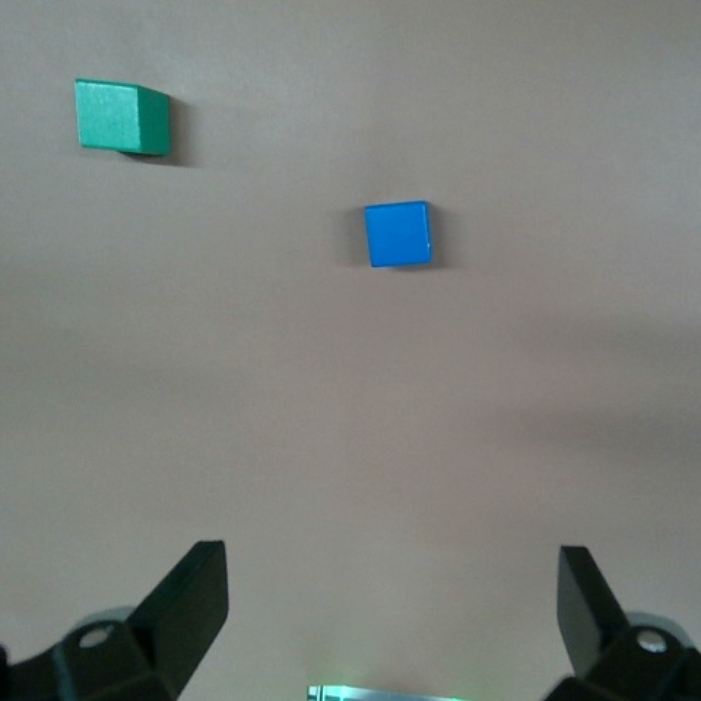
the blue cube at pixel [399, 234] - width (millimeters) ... 53
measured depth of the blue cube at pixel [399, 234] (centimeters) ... 45.9
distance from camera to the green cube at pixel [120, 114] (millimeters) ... 431
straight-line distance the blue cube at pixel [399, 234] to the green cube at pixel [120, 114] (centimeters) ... 23.2
